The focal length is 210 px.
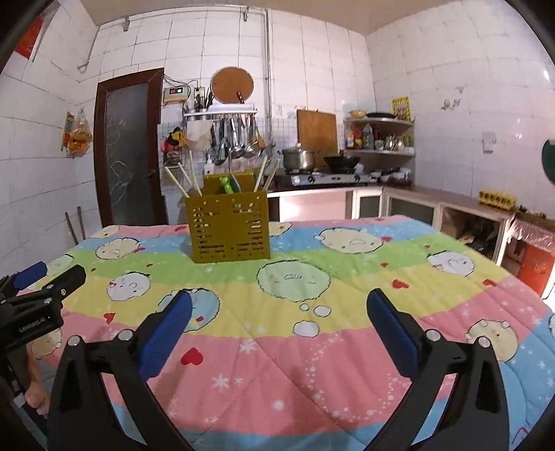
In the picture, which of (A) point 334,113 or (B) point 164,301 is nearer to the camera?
(B) point 164,301

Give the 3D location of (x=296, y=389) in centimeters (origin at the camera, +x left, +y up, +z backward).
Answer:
(-1.6, -13.8, -14.5)

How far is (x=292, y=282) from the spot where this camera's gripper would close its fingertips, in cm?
19.2

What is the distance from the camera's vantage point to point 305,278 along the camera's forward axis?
32.5cm

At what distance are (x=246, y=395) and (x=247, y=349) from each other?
0.185 ft

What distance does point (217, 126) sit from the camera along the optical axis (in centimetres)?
151.2

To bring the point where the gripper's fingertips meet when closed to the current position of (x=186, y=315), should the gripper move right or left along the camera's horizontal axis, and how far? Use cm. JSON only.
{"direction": "left", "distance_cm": 4.9}

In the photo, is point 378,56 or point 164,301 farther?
point 378,56

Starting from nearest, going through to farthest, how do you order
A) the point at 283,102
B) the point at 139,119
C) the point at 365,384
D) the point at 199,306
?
the point at 365,384, the point at 199,306, the point at 139,119, the point at 283,102

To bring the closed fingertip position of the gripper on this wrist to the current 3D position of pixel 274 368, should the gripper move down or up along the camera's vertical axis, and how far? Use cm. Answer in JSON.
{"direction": "down", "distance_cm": 9.5}

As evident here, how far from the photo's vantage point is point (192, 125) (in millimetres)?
1352

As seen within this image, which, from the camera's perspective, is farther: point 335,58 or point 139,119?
point 335,58

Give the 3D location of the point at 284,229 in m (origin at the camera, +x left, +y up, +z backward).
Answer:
(-0.015, -0.004, -0.546)

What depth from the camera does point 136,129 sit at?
133.4cm

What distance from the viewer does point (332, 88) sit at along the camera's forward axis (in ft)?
5.951

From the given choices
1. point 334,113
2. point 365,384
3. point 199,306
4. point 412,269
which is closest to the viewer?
point 365,384

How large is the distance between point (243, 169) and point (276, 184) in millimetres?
312

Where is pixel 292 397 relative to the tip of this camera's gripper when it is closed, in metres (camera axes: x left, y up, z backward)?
(-0.011, -0.105, -0.008)

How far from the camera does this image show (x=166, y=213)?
160.6 cm

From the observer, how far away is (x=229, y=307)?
26.1 cm

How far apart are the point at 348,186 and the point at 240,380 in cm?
151.9

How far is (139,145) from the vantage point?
138.3 centimetres

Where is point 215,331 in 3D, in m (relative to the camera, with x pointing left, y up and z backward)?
(0.071, -0.119, -0.217)

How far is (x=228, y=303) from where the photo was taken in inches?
10.66

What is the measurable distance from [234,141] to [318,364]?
1.659m

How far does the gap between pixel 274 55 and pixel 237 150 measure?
1.050 metres

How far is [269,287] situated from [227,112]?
5.272 feet
